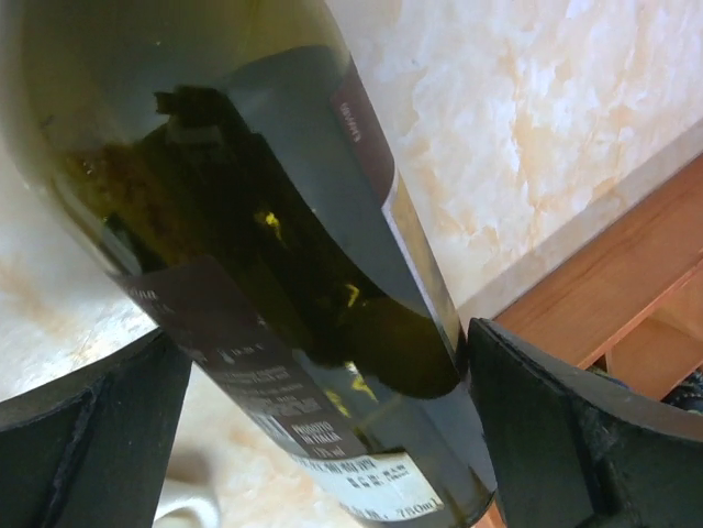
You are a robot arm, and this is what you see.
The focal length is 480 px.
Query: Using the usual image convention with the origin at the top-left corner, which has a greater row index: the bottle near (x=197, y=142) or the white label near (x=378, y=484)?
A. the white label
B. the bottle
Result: A
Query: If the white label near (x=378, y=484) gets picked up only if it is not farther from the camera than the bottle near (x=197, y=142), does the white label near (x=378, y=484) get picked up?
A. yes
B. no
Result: B
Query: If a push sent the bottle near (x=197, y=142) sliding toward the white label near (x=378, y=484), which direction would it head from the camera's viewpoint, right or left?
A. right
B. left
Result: A
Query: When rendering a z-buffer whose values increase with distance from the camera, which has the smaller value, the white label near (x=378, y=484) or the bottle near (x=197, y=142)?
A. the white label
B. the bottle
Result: B
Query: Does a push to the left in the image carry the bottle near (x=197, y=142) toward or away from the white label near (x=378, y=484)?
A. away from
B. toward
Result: A
